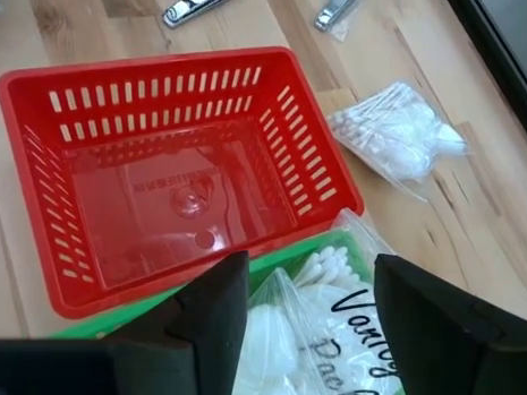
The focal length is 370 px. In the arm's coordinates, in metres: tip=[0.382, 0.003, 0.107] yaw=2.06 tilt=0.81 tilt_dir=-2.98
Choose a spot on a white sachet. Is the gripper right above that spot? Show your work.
White sachet: pixel (309, 325)
Spot straight below the gripper: (253, 295)
Error right in the image: about 0.027 m
Error up in the image: about -0.011 m
Image right, in the arm's axes = (cos(yaw), sin(yaw)) = (cos(2.06), sin(2.06)) = (-0.470, 0.883)
Image up, in the arm's axes = (-sin(yaw), cos(yaw)) = (-0.883, -0.470)
Move = error right * image right + error up * image up = 0.027 * (-0.470, 0.883) + (-0.011) * (-0.883, -0.470) = (-0.003, 0.029) m
Target = tip + move = (0.382, 0.003) + (-0.003, 0.029) = (0.379, 0.032) m
Length of the move = sqrt((-0.003)^2 + 0.029^2) = 0.029 m
Lined up (within 0.02 m)? 0.029 >= 0.02, so no
